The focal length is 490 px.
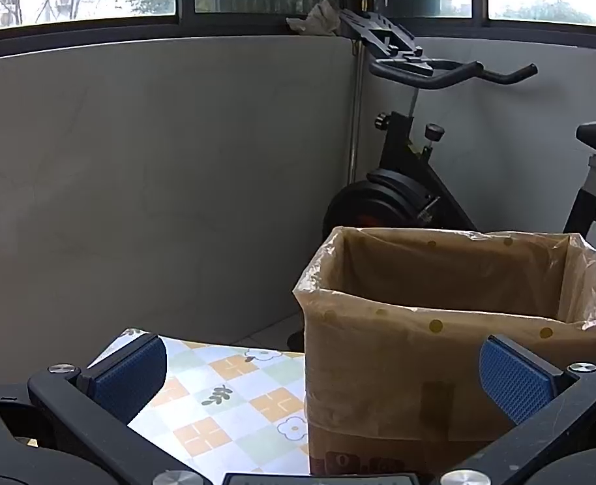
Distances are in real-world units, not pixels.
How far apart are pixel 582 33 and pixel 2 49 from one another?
4.889ft

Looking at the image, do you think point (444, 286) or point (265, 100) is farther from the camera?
point (265, 100)

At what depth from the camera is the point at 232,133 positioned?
126.7 cm

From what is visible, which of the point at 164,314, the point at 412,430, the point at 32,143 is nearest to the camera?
the point at 412,430

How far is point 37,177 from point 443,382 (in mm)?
931

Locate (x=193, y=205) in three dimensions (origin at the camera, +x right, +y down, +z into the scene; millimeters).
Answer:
(-268, -92, 1246)

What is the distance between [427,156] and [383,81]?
1.218ft

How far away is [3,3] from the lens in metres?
0.990

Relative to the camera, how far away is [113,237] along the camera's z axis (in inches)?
43.89

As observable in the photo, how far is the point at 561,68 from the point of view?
3.496 ft

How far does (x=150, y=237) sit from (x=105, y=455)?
1.168m

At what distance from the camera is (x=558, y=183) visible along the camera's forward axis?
116.0cm

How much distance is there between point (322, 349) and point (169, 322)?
995 mm

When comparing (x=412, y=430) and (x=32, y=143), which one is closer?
(x=412, y=430)

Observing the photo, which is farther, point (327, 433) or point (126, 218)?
point (126, 218)

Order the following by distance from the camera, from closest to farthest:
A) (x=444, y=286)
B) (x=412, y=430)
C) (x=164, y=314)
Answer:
1. (x=412, y=430)
2. (x=444, y=286)
3. (x=164, y=314)

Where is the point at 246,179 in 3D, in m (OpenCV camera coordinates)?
(-0.143, -0.172, 1.336)

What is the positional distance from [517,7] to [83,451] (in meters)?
1.504

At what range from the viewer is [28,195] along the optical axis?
945 mm

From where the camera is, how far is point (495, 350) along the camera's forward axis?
124mm

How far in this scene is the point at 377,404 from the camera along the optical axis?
0.381 m

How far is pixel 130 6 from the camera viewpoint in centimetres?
128.5

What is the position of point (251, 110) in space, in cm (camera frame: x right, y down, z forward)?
(-12.8, -35.2, 128.7)
